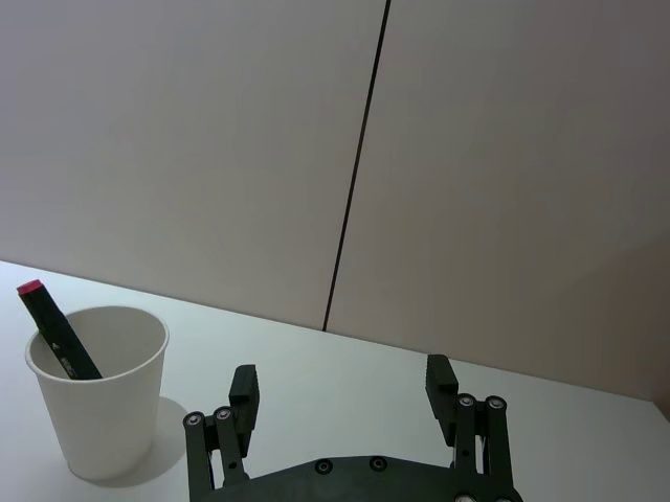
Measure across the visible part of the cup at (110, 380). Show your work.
Real size ≈ 13.0 cm
Opposite edges: (82, 310), (142, 458)
Size in the image = √((142 − 82)² + (458 − 310)²) = 160 px
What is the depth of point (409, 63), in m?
0.387
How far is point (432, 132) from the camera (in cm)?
40.9
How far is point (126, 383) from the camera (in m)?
0.271
